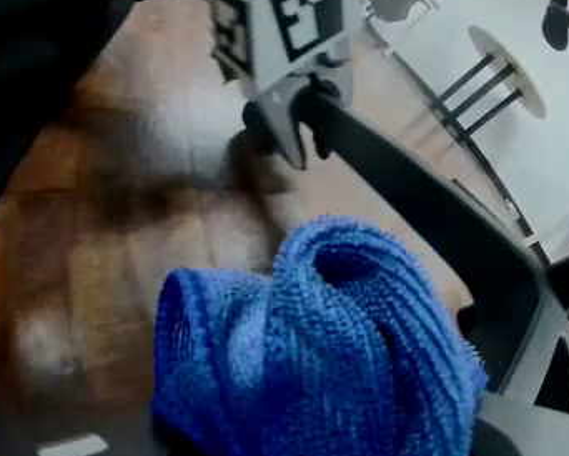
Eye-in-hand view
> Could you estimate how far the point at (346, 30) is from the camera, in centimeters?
The depth is 14.3 centimeters.
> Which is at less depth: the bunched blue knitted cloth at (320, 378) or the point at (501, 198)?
The bunched blue knitted cloth at (320, 378) is closer to the camera.
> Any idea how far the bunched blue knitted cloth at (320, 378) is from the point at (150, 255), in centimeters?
It's about 17.0 centimeters.
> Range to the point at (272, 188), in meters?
Estimated at 0.291 meters.
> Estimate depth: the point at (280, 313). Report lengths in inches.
It's 2.6 inches away.
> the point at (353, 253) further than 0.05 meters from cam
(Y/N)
Y.
